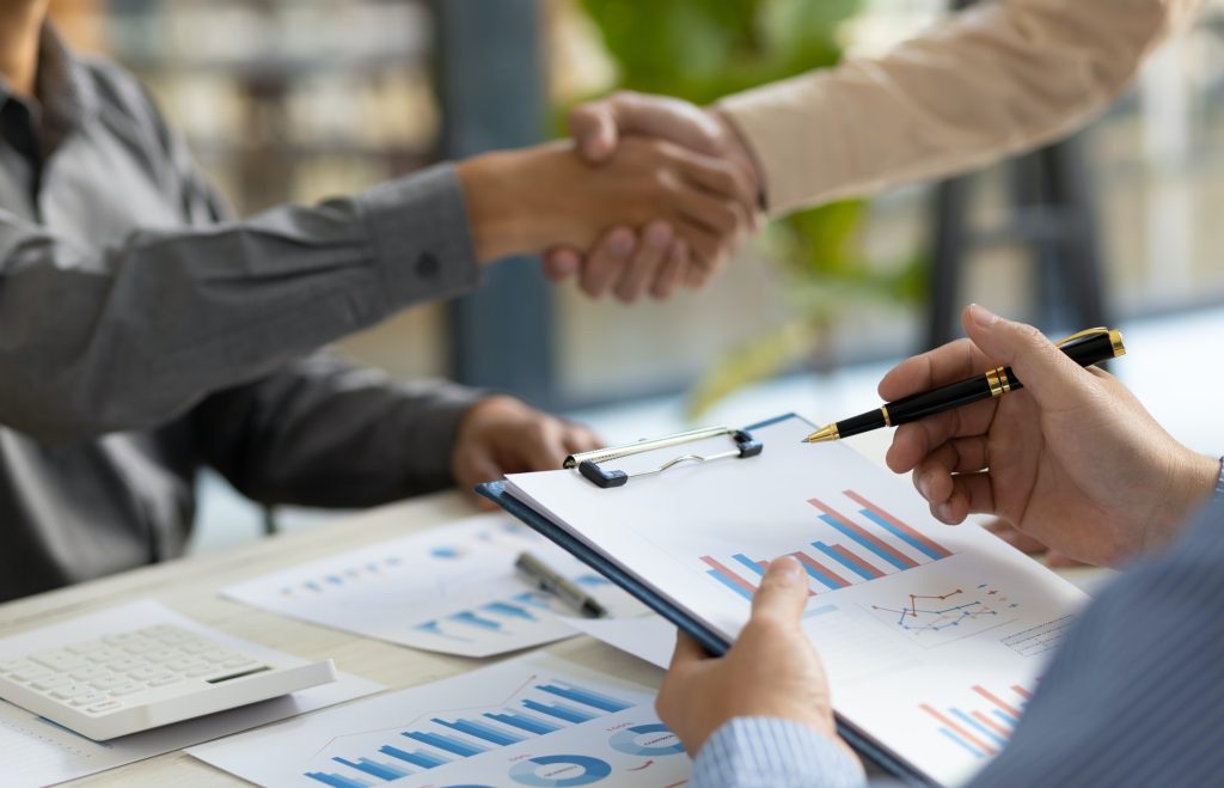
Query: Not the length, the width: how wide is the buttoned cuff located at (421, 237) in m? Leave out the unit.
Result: 0.08
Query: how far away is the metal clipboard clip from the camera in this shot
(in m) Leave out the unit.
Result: 1.08
